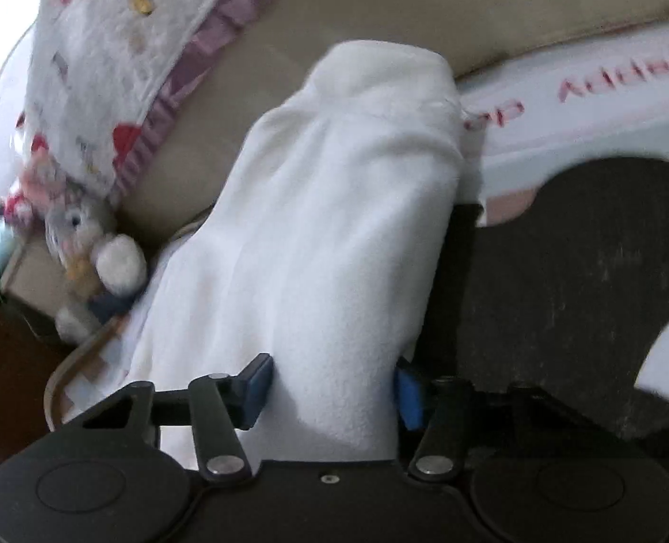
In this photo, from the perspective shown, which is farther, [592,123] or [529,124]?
[529,124]

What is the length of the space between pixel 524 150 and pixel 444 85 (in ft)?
0.237

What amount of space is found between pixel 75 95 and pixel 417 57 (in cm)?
61.1

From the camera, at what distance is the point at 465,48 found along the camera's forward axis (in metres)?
0.278

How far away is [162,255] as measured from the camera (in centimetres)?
75.4

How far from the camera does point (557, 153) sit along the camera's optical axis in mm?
178

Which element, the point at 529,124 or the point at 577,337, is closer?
the point at 577,337

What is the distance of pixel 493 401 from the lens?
8.2 centimetres

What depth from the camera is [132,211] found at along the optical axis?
75.2 centimetres

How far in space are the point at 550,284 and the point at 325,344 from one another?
11.2 cm

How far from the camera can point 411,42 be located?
0.291 meters

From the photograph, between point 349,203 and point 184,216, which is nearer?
point 349,203

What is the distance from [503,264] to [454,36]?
0.800 feet

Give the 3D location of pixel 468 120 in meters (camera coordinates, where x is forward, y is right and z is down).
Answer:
(0.253, 0.108, -0.122)

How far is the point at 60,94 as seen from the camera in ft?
1.516

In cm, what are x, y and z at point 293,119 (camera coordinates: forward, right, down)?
(20.6, -2.5, -9.5)

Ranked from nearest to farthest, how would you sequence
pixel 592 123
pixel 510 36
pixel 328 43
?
pixel 592 123, pixel 510 36, pixel 328 43

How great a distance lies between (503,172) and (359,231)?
0.125m

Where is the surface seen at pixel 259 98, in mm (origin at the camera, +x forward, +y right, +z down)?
(407, -95, -222)

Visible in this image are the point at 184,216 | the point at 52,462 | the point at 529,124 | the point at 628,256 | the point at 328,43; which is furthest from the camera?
the point at 184,216

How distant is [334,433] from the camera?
0.113 metres

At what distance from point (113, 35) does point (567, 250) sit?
54.8cm

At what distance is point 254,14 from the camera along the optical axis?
0.295 metres
